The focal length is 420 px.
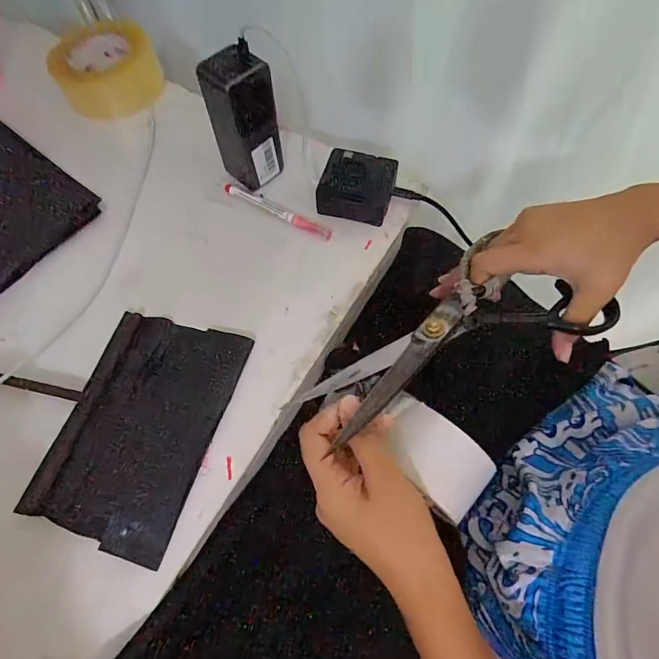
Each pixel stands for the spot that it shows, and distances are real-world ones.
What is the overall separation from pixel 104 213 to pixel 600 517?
1.836 ft

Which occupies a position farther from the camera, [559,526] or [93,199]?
[93,199]

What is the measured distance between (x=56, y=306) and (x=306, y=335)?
0.27 meters

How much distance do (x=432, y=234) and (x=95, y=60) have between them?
1.692 feet

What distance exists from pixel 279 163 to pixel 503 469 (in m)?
0.40

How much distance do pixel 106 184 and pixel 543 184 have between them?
56.9 cm

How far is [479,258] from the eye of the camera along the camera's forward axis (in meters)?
0.33

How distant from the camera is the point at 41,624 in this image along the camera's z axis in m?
0.31

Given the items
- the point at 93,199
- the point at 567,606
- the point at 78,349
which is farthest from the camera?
the point at 93,199

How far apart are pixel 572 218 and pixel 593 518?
0.22 meters

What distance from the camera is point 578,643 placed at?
268 mm

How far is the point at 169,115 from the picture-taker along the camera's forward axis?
53.1 cm

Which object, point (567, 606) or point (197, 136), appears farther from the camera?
point (197, 136)

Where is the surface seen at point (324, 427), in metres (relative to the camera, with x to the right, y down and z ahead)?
(-0.003, 0.063, 0.274)

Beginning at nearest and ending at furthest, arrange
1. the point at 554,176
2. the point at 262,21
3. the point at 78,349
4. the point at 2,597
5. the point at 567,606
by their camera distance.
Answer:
the point at 567,606
the point at 2,597
the point at 78,349
the point at 554,176
the point at 262,21

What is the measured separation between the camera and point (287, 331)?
416 millimetres

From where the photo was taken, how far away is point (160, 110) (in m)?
0.54

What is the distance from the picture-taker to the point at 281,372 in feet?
1.30

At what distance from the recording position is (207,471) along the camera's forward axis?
0.36 m

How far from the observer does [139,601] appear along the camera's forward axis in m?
0.31

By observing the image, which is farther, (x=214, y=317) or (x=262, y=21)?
(x=262, y=21)

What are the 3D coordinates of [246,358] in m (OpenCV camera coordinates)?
(-0.078, 0.027, 0.399)

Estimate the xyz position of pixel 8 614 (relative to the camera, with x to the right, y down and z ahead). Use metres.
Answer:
(-0.237, 0.211, 0.314)
